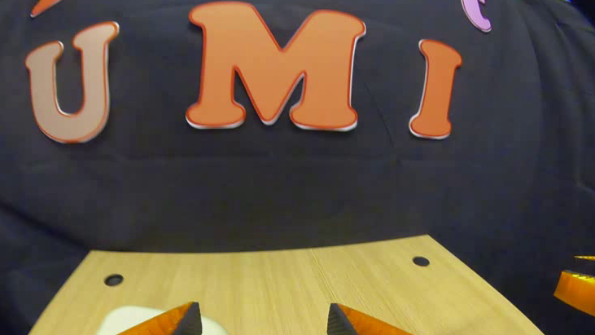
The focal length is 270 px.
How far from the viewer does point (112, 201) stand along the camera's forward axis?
307 mm

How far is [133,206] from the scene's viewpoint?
1.024 ft

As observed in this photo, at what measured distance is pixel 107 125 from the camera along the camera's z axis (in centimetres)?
25.3

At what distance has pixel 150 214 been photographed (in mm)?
325

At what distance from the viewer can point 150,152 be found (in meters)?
0.28

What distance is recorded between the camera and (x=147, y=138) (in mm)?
273

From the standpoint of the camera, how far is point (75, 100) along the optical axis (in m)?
0.23

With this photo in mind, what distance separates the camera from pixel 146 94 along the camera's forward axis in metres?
0.25
